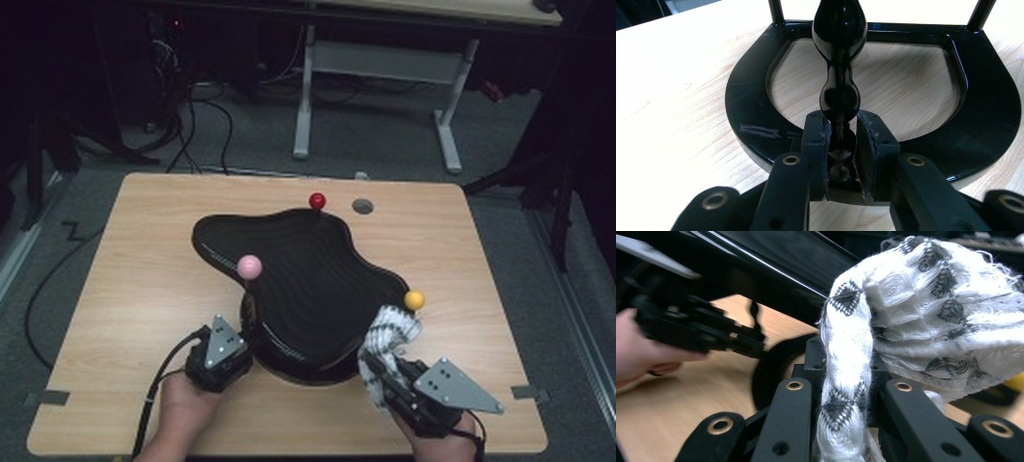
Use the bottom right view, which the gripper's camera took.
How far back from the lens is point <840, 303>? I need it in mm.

About 79 millimeters.

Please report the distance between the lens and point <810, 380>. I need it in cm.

About 8.3 centimeters.

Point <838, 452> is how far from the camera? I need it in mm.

About 64 millimeters.

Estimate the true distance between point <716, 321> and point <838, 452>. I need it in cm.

About 22.6 centimeters.

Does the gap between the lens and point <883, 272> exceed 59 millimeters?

Yes.

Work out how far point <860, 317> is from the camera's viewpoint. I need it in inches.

About 3.0 inches.

